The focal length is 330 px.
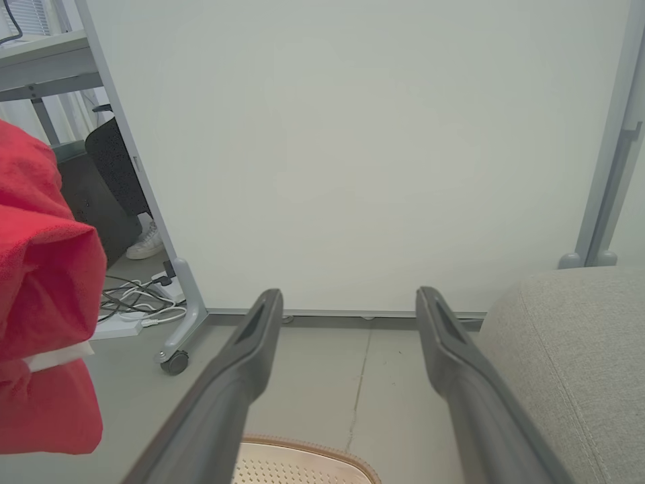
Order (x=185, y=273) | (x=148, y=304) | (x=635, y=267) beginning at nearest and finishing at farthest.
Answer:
(x=635, y=267) → (x=185, y=273) → (x=148, y=304)

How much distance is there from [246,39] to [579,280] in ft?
2.242

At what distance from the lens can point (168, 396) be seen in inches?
30.98

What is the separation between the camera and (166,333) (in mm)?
1027

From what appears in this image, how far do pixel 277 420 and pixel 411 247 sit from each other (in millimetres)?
486

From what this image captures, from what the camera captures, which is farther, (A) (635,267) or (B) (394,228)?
(B) (394,228)

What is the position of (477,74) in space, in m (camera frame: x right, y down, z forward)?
(0.277, -0.298, 0.586)

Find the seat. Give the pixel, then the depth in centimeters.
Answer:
[641,349], 27.7 centimeters

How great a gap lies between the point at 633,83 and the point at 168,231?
3.381 ft

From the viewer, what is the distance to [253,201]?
787 mm

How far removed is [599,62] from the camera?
0.536 m

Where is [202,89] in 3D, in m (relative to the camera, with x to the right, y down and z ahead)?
(-0.239, -0.306, 0.701)

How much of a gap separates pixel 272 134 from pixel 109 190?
1.196 metres

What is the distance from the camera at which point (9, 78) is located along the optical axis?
870 mm

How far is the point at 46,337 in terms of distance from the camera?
168mm

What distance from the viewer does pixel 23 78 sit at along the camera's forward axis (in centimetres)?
86.8

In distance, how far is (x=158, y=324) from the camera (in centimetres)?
107.4
